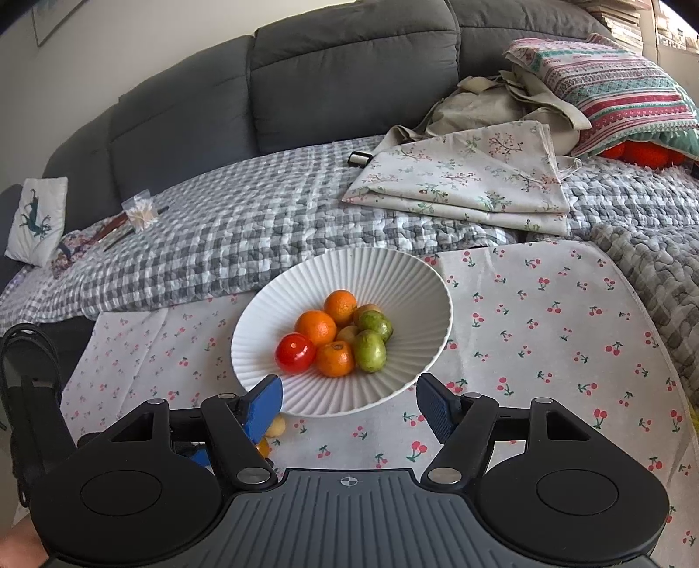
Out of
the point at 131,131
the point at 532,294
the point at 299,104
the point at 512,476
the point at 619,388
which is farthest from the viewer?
the point at 131,131

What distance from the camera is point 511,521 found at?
0.041m

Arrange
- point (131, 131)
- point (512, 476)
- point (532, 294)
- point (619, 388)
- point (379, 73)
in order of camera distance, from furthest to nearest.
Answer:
point (131, 131) > point (379, 73) > point (532, 294) > point (619, 388) > point (512, 476)

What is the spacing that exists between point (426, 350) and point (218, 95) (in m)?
0.939

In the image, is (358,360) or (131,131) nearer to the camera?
(358,360)

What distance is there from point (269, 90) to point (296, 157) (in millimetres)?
260

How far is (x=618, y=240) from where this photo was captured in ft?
0.918

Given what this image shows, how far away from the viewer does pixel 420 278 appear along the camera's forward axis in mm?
325

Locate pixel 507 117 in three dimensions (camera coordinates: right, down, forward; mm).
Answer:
(282, -332, 467)

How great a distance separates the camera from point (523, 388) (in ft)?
0.797

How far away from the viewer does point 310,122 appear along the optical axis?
749 mm

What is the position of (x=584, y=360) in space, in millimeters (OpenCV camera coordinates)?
(207, 51, 232)

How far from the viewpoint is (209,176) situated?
785mm

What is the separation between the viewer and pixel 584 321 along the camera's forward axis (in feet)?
0.836

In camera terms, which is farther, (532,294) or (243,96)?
(243,96)

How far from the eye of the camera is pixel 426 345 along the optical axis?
26.6 cm

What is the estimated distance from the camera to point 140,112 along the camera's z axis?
81.1 cm

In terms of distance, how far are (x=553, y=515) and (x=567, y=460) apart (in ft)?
0.059

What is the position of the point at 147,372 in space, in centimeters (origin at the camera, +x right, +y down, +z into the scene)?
(-27.0, 9.2, 36.7)

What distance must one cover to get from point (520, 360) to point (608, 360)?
0.087 metres

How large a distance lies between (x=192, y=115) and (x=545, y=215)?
3.170 feet

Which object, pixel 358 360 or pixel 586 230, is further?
pixel 586 230

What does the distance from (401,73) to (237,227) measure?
22.60 inches
